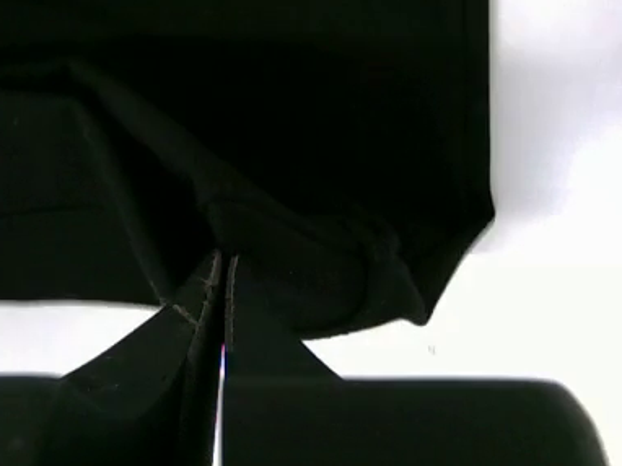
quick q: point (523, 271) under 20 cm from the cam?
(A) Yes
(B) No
B
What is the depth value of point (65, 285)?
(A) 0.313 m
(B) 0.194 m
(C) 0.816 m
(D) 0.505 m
A
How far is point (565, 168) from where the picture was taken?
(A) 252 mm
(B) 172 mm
A
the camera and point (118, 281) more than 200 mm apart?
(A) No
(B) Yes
B
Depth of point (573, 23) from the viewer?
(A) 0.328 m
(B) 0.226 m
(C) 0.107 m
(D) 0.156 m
B
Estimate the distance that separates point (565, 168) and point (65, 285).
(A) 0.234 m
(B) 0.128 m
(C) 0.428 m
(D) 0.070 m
A
